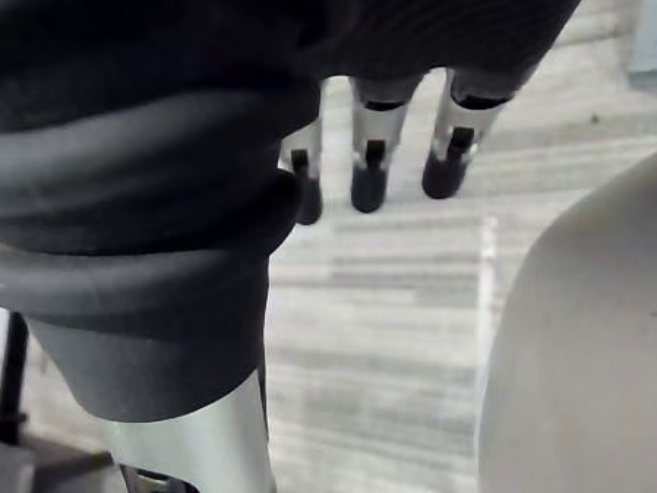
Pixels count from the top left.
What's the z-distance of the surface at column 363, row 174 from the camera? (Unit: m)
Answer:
About 0.138 m.
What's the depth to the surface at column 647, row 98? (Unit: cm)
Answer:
About 57.3 cm.
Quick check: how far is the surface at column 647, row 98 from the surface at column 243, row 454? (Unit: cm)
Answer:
About 69.0 cm.
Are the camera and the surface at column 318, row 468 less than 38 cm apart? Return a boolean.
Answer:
False
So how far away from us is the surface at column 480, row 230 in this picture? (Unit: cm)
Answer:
About 67.1 cm.
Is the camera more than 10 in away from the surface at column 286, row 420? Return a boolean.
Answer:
True
